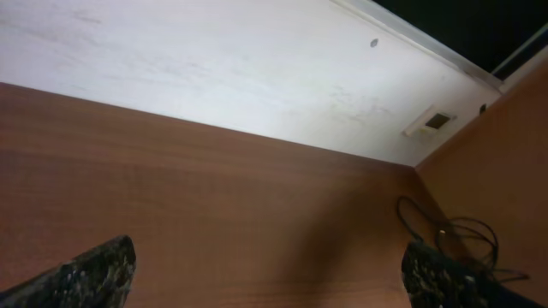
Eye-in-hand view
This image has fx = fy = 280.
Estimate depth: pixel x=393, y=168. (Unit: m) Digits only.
1.007
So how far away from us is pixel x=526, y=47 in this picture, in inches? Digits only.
32.8
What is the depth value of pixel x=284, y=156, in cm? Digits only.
74.2
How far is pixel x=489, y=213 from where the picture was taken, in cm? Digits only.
86.6
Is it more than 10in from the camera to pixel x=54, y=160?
Yes
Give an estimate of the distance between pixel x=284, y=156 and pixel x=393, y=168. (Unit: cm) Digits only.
48.5
